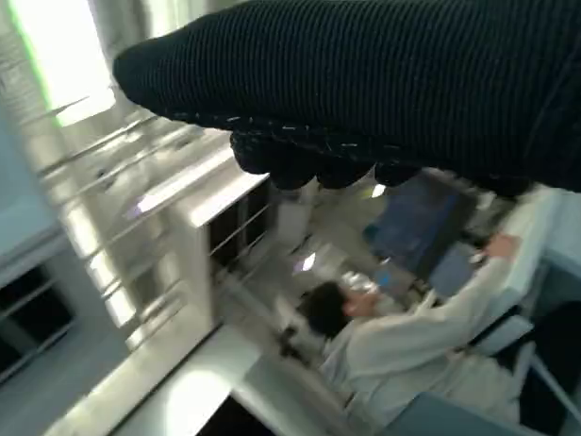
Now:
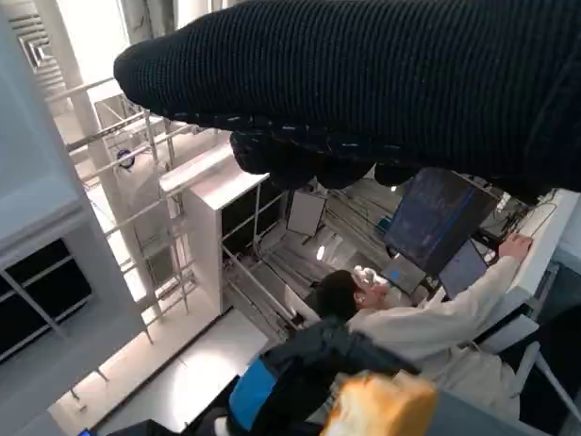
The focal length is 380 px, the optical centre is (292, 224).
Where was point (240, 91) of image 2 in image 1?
on the gripper
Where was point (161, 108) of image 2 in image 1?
on the gripper
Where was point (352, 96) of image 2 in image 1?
on the gripper
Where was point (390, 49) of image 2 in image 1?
on the gripper
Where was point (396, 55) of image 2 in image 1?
on the gripper
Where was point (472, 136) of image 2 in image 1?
on the gripper
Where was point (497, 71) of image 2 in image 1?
on the gripper
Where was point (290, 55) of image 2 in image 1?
on the gripper
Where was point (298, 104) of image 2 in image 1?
on the gripper
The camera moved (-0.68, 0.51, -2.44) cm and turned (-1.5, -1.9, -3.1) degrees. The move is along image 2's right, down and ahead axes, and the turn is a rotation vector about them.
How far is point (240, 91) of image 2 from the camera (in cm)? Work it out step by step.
Match in image 1: it moves with the camera, so can't triangulate
Estimated depth: about 6.9 cm
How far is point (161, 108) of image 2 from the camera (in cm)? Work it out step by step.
Match in image 1: it moves with the camera, so can't triangulate
Estimated depth: about 7.9 cm
